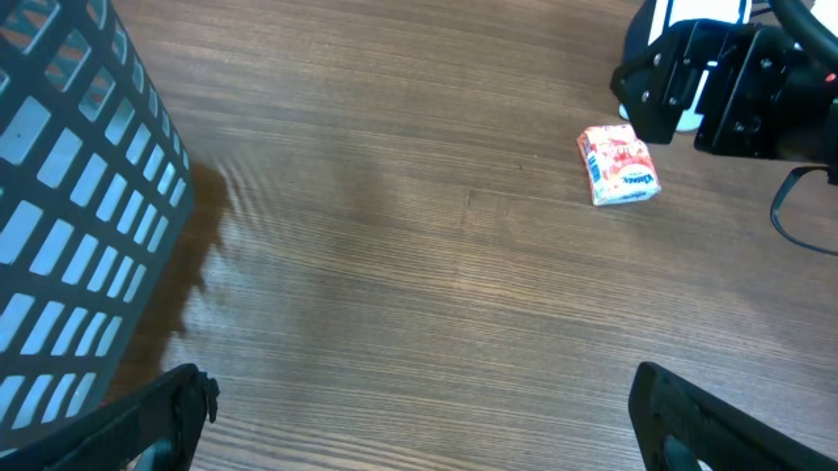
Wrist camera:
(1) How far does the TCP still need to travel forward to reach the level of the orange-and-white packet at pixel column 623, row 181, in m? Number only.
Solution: 0.286
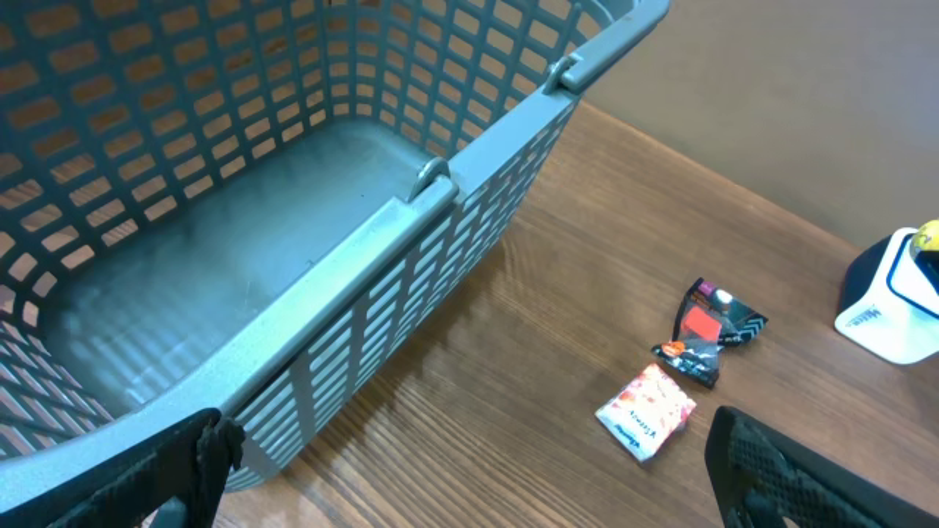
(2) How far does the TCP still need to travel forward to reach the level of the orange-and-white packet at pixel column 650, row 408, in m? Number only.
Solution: 0.239
